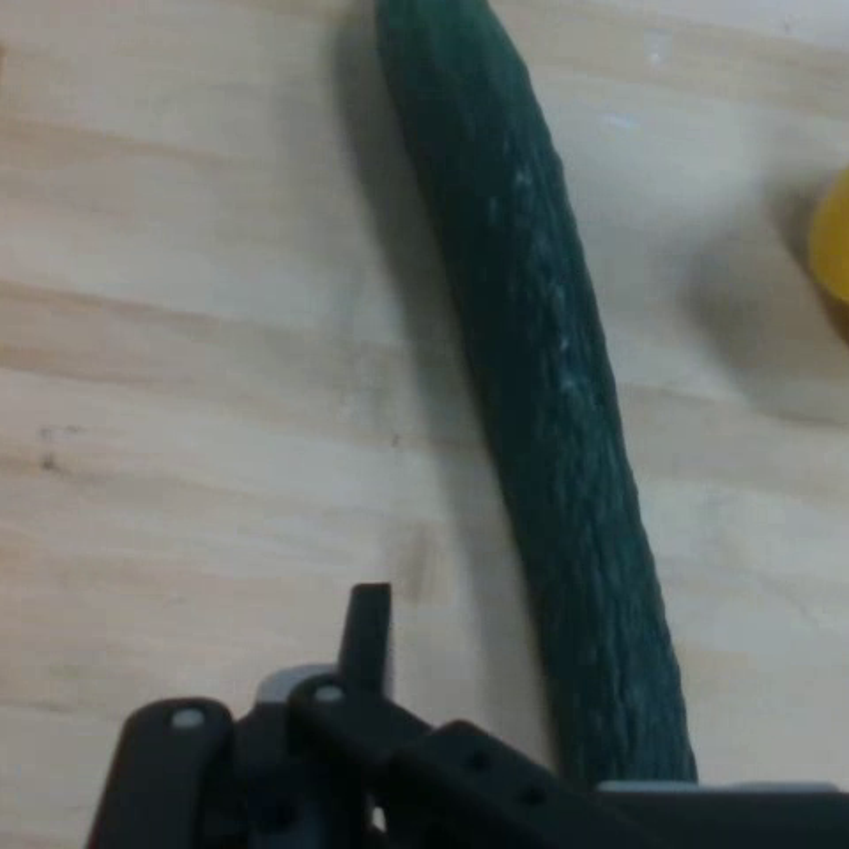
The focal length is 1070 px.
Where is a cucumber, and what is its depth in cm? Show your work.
Location: (474, 131)
Edges: (480, 403), (611, 370)
Size in pixels = √((611 − 480)² + (403 − 370)²) = 135 px
True size ≈ 3.7 cm
Depth = focal length × true size / size in pixels = 1070 × 3.7 / 135 = 29.3 cm
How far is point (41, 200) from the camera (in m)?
0.306
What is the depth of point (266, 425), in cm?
30.4
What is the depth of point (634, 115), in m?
0.335
